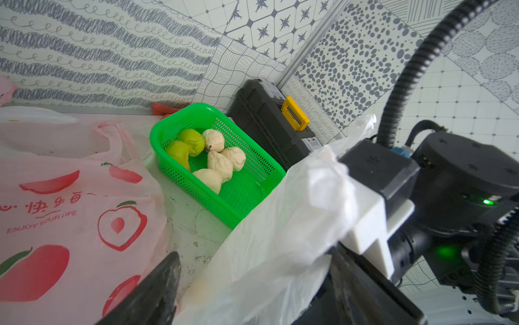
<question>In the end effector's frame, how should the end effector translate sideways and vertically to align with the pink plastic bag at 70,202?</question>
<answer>25.5 cm to the left / 7.7 cm down.</answer>
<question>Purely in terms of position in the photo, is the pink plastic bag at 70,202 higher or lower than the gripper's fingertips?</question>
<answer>Higher.</answer>
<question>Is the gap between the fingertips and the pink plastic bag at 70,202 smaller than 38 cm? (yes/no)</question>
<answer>Yes.</answer>
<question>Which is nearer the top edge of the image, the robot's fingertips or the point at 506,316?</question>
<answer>The robot's fingertips.</answer>
